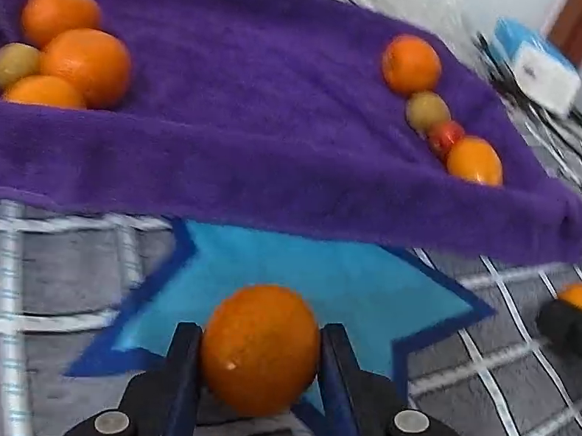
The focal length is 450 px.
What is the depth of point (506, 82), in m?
0.412
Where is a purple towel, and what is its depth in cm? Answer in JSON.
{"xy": [260, 113], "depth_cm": 22.3}
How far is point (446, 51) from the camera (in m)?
0.317
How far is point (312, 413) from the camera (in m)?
0.130
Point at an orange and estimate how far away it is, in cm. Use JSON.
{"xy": [260, 339], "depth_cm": 10.3}
